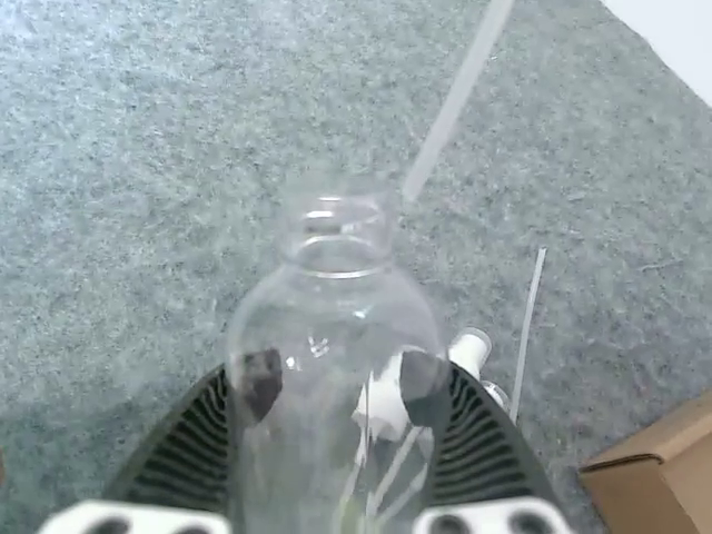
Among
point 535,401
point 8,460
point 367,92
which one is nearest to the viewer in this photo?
point 8,460

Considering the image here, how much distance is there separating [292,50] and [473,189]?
13.7cm

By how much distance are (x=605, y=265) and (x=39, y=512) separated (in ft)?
0.952

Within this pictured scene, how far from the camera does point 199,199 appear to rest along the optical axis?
249 millimetres

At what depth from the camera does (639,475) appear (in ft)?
0.636

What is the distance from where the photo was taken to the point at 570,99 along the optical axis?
0.343m

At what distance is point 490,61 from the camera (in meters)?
0.338

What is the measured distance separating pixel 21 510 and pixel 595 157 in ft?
1.137

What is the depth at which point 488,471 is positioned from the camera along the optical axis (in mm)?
91

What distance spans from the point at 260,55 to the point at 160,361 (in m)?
0.187

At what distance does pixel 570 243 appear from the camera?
288mm

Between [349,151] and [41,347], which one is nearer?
[41,347]

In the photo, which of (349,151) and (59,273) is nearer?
(59,273)

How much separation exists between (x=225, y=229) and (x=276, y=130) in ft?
0.217

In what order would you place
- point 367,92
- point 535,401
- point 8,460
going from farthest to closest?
point 367,92 > point 535,401 > point 8,460

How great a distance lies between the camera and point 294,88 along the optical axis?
28.9 centimetres

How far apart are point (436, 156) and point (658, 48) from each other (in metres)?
0.243

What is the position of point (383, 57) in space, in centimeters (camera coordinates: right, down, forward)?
(1.1, -13.2, 31.4)

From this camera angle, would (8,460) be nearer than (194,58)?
Yes

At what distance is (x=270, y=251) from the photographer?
239 mm

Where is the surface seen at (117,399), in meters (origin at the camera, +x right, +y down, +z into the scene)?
(-0.099, 0.053, 0.201)

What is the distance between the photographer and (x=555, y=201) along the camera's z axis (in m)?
0.298

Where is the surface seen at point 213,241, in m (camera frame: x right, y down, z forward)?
(-0.073, -0.013, 0.241)
